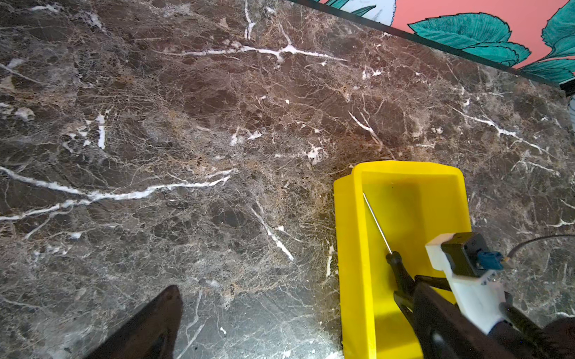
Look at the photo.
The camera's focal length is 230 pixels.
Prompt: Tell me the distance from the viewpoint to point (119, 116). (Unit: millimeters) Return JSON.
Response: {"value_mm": 283}

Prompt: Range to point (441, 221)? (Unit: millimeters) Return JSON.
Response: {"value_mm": 345}

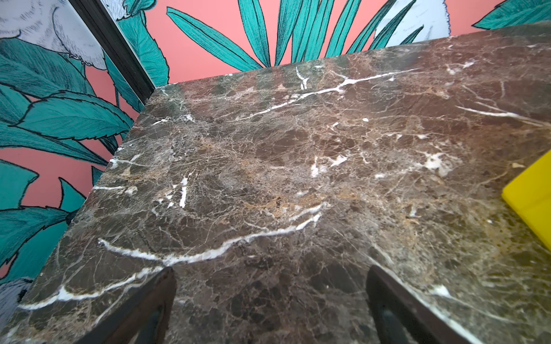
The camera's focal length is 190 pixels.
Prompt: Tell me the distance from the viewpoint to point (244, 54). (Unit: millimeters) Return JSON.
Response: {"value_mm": 385}

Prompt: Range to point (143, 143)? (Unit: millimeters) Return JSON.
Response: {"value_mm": 284}

